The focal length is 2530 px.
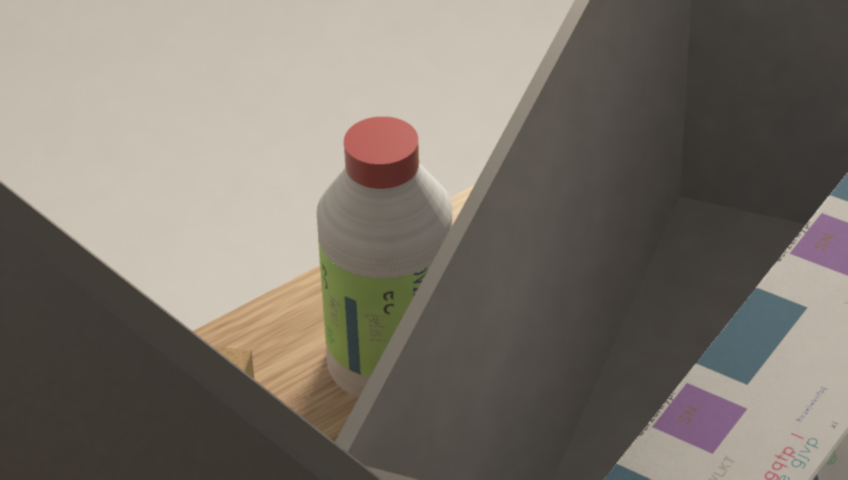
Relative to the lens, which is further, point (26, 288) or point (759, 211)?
point (759, 211)

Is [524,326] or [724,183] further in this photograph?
[724,183]

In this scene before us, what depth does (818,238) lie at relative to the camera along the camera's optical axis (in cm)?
87.7

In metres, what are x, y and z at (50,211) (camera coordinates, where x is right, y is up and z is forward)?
(-0.311, 0.024, 2.106)

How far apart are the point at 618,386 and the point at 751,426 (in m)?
0.24

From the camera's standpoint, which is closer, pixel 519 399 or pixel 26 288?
pixel 26 288

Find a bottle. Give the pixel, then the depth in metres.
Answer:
(375,243), 1.015 metres

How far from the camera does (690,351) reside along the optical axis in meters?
1.09

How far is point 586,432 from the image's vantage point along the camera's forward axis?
3.453 ft

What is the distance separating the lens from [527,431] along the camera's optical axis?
0.97m

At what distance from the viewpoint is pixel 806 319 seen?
0.85m

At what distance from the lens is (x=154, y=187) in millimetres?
2125

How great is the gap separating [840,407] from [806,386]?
0.01 meters

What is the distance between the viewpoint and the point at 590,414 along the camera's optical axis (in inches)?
41.74

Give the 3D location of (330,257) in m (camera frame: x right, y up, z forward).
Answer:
(-0.038, -0.007, 1.031)

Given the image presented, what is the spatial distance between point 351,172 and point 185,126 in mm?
1189

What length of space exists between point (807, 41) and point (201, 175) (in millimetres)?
1113

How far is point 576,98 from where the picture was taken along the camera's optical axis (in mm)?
928
